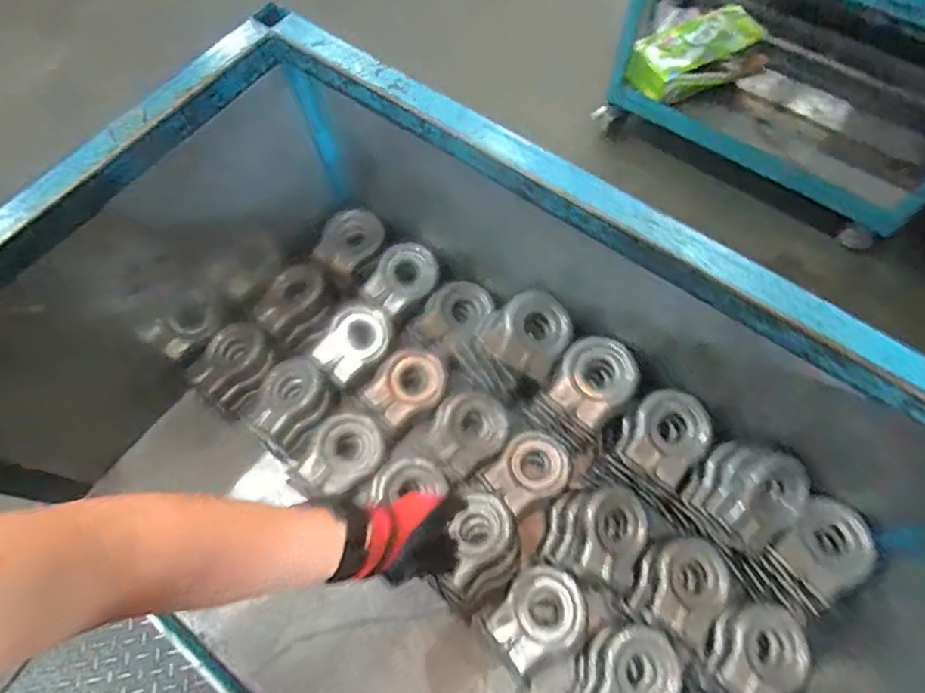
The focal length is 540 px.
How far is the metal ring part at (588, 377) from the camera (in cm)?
71.9
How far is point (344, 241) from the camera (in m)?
0.867
